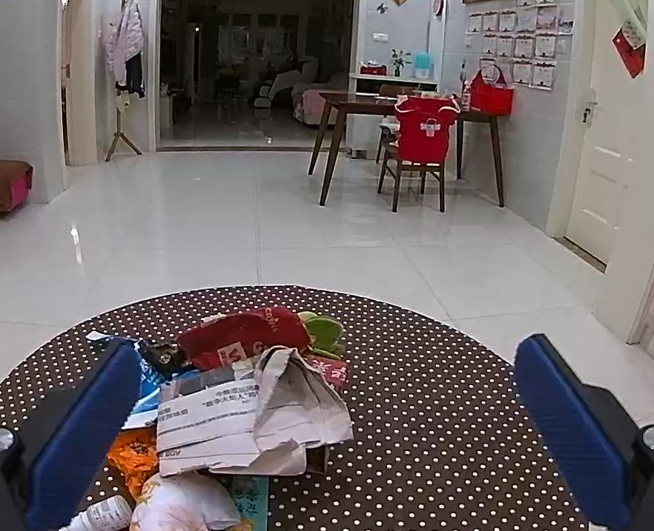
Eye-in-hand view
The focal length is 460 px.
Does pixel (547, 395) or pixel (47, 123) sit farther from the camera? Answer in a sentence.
Pixel (47, 123) sits farther back.
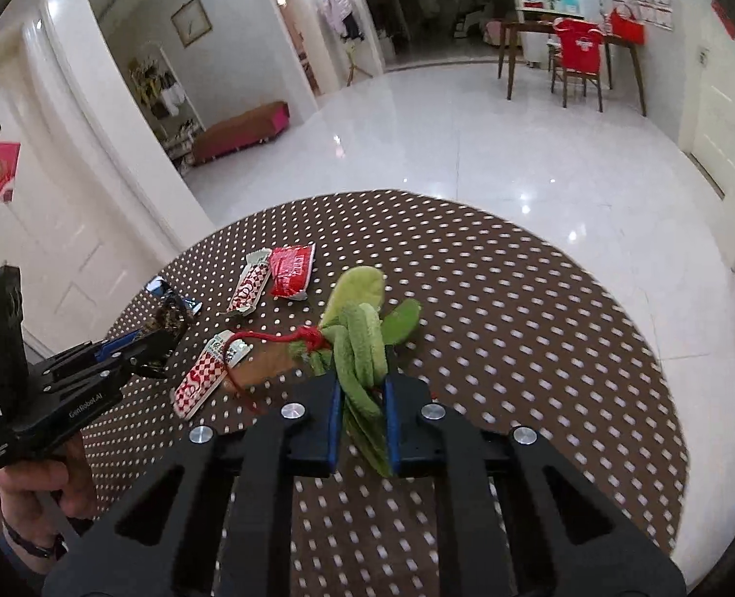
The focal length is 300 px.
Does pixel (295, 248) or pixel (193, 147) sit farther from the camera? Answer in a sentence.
Pixel (193, 147) sits farther back.
